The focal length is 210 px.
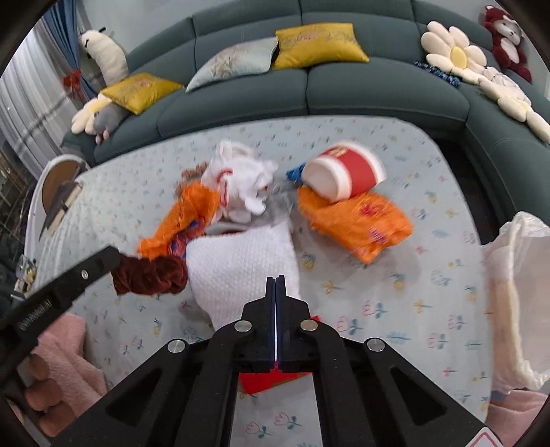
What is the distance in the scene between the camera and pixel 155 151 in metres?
0.456

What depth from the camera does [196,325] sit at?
0.669 ft

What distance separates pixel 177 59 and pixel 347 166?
1548 millimetres

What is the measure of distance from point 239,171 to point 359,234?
15.9 centimetres

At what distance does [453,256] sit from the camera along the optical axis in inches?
7.14

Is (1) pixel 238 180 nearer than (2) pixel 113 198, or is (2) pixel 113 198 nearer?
(1) pixel 238 180

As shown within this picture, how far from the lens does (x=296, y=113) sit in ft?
2.349

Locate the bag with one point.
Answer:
(515, 275)

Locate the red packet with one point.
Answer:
(261, 382)

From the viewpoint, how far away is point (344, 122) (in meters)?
0.355

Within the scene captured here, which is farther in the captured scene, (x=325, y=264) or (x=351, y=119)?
(x=351, y=119)

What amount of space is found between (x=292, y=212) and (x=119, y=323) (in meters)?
0.286

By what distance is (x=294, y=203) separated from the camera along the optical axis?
0.269m

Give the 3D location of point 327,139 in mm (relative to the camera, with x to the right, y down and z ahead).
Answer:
(87, -155, 332)

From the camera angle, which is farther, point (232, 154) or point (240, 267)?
point (232, 154)

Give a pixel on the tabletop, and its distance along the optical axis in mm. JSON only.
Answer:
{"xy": [395, 330], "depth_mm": 162}

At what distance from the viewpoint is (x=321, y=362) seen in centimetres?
6.0

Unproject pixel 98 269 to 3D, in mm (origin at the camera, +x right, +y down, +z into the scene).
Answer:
(-126, 27, 110)

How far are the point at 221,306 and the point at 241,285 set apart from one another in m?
0.026

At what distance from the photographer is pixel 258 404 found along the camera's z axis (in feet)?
0.488
